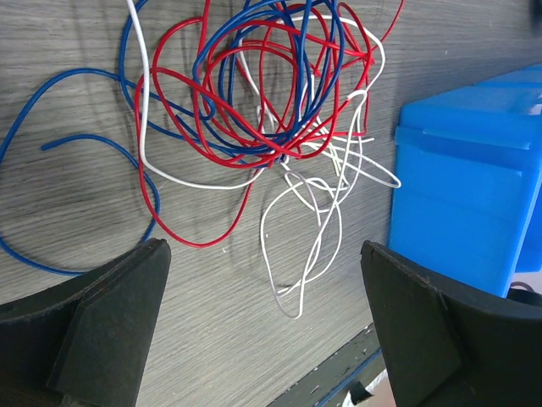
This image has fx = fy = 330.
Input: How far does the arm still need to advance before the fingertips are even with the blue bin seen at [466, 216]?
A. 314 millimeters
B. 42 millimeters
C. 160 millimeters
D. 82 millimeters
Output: D
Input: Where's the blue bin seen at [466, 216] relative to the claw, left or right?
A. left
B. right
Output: B
